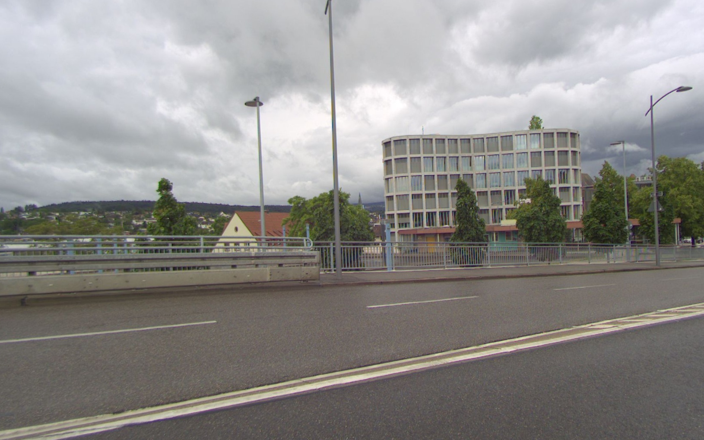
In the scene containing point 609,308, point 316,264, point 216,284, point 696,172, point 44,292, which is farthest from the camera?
point 696,172

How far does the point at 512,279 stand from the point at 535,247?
9.97 metres

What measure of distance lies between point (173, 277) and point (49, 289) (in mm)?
2319

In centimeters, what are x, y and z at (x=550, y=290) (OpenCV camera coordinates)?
(491, 168, 1039)

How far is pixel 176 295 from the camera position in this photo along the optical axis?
31.3 ft

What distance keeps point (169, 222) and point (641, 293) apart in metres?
12.7

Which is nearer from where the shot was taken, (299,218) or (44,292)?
(44,292)

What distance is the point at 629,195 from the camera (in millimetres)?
54006

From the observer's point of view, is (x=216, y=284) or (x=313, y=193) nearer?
(x=216, y=284)

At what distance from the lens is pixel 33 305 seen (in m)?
8.10

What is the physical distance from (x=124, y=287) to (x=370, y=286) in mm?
5630

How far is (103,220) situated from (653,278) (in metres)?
61.2

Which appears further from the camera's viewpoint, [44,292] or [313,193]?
[313,193]

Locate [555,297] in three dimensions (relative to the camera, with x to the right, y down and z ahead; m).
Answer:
(4.47, 1.63, 9.24)

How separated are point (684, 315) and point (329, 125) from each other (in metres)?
9.24

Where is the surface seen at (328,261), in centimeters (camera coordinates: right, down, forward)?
(-77, 133, 1431)

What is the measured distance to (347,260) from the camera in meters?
15.1

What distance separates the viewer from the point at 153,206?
12.7 metres

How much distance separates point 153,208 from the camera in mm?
12607

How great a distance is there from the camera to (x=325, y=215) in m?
15.3

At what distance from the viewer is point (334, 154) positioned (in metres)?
12.3

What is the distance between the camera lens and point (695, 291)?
401 inches

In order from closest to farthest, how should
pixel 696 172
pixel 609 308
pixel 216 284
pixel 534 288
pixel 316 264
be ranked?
pixel 609 308 < pixel 216 284 < pixel 534 288 < pixel 316 264 < pixel 696 172
